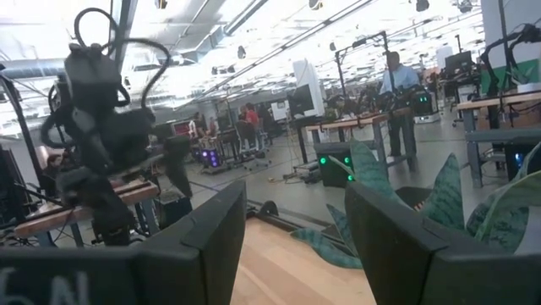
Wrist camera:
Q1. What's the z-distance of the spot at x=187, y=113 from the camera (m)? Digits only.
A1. 5.29

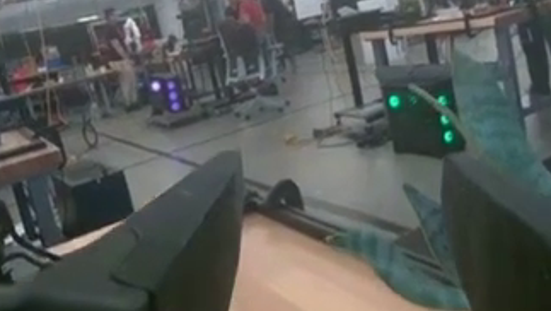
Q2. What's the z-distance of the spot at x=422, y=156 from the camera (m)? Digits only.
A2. 3.75

